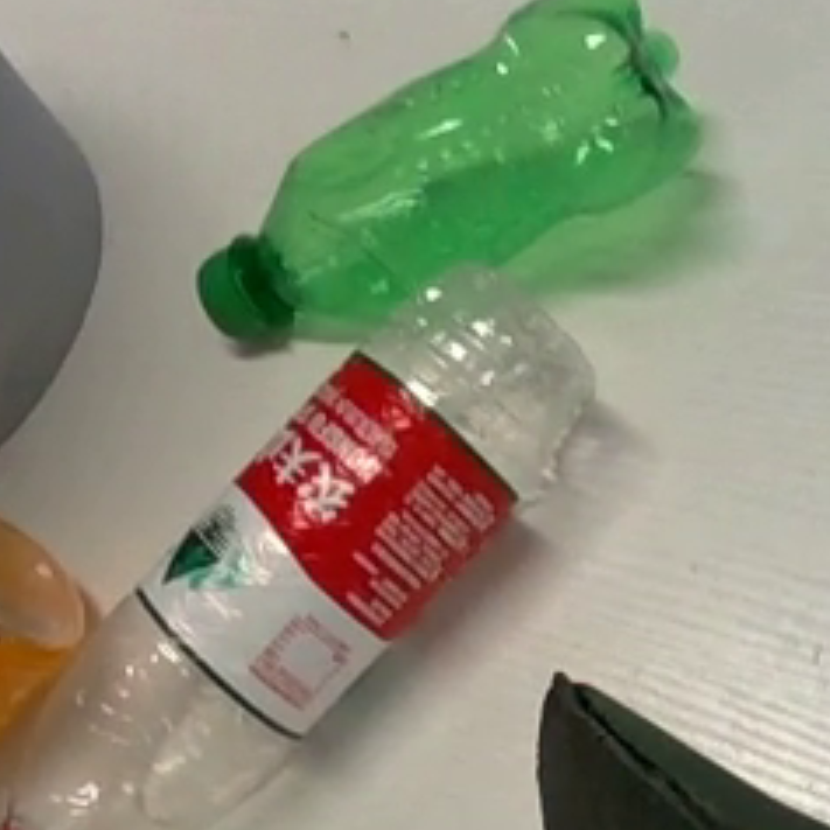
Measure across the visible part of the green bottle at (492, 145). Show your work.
Actual size ~ 15.9 cm
Opposite edges: (201, 291), (674, 55)
Apparent size = sqrt((674 - 201)**2 + (291 - 55)**2) = 529 px
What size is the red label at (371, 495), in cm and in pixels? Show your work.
Actual size ~ 5.9 cm
Opposite edges: (292, 421), (453, 572)
Apparent size = sqrt((453 - 292)**2 + (572 - 421)**2) = 221 px
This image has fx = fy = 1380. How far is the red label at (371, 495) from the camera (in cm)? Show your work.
Distance from the camera = focal length * actual size / apparent size = 1380 * 5.9 / 221 = 36.8 cm
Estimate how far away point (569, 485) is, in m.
0.39
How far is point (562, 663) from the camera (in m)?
0.37
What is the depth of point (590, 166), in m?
0.38
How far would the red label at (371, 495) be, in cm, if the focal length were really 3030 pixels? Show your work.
Distance from the camera = focal length * actual size / apparent size = 3030 * 5.9 / 221 = 80.9 cm
